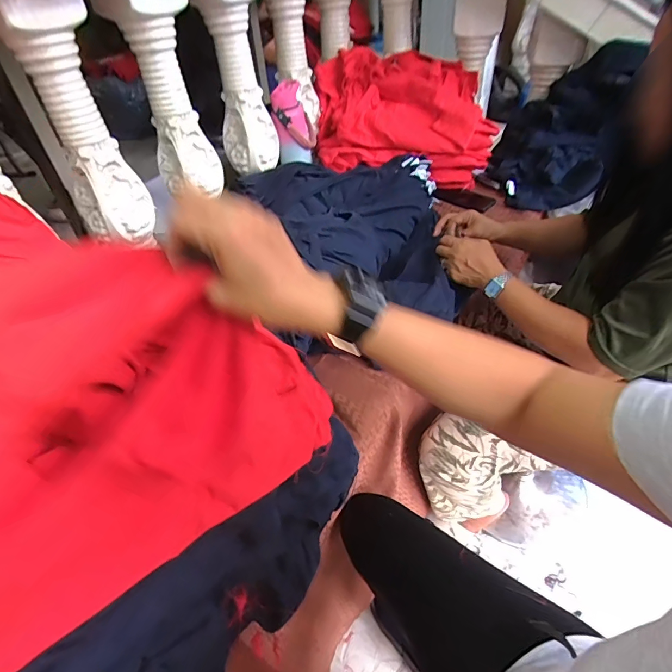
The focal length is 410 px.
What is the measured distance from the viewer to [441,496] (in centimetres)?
93.9

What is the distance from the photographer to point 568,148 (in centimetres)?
108.0

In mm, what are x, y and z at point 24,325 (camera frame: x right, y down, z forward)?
(-206, -7, 271)

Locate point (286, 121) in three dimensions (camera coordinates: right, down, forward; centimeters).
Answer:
(-12.8, -55.8, 107.1)

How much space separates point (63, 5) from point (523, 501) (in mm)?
1437

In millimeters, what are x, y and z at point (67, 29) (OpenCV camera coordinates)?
(-433, -493, 663)

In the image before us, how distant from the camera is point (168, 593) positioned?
307 millimetres

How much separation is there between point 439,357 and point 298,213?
28.12 inches

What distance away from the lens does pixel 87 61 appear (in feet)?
7.035

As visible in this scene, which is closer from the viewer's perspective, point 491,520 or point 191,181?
point 191,181

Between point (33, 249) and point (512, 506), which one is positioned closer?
point (33, 249)

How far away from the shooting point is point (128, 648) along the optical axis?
0.961 ft

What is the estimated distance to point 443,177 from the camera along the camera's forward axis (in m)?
1.120

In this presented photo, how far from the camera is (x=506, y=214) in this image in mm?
1020

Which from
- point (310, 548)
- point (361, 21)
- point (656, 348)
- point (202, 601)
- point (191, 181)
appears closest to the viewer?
point (202, 601)

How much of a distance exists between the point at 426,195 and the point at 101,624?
982 millimetres

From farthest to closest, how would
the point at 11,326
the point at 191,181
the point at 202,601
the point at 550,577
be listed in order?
the point at 550,577, the point at 191,181, the point at 202,601, the point at 11,326

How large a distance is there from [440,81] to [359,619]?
1407 mm

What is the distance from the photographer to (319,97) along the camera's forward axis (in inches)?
47.39

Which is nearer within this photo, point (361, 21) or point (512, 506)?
point (512, 506)

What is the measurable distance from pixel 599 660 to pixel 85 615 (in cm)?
33.1

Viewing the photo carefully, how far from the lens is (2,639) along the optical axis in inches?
9.96

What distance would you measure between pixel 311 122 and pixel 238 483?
3.612 feet
